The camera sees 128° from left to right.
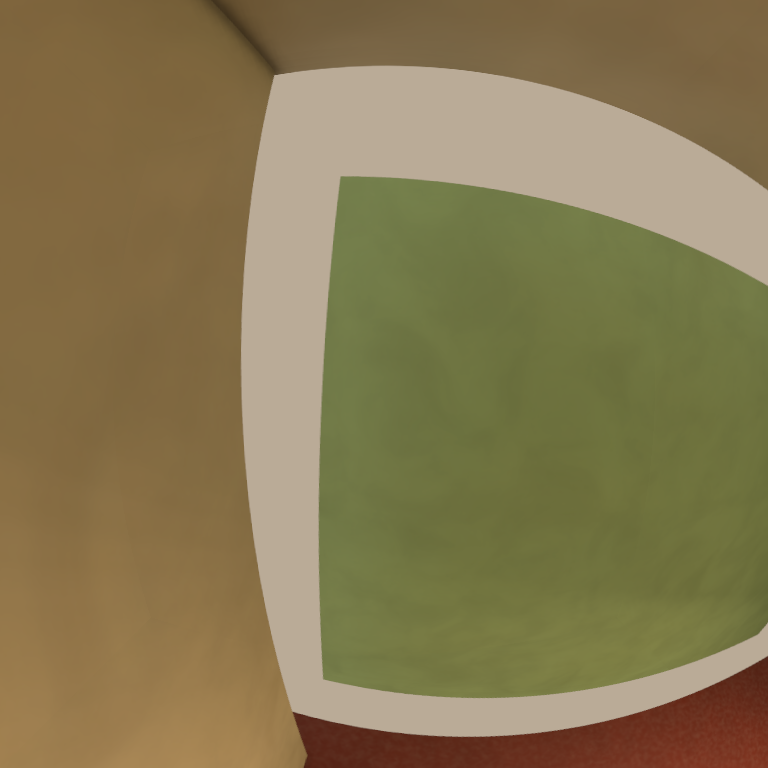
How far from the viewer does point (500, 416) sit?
113.1 centimetres

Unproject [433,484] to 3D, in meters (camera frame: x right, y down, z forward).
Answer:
(0.183, 0.372, 1.233)

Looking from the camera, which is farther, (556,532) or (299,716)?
(299,716)

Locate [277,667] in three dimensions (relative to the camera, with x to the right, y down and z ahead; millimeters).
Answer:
(-324, 863, 766)

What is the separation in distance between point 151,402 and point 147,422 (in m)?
0.023

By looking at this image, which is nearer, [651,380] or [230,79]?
[230,79]

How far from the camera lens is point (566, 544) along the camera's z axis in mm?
1233

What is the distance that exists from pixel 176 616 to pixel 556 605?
5.627ft

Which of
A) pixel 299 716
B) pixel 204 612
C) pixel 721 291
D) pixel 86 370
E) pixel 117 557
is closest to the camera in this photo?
pixel 86 370

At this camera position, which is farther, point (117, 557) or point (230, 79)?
point (230, 79)

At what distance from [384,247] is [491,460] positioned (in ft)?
2.684

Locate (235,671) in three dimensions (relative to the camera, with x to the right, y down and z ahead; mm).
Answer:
(-319, 617, 509)

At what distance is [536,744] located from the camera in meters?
1.216

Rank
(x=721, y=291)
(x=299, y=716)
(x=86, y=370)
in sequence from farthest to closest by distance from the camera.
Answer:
(x=299, y=716) → (x=721, y=291) → (x=86, y=370)

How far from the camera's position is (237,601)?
54.6cm

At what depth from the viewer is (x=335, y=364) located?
1.164 metres

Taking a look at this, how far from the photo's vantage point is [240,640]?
54.7 cm

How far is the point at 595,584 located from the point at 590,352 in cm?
117.5

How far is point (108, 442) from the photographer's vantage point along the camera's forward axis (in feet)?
0.852

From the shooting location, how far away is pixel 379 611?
4.823 ft

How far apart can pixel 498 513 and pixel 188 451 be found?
1.166m

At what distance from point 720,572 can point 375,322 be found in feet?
8.356

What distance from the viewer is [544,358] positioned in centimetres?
105.9
